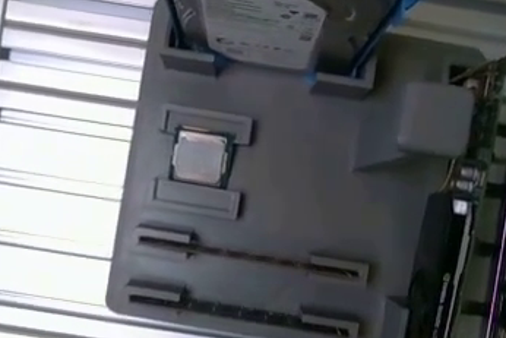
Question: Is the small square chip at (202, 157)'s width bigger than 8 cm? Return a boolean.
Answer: False

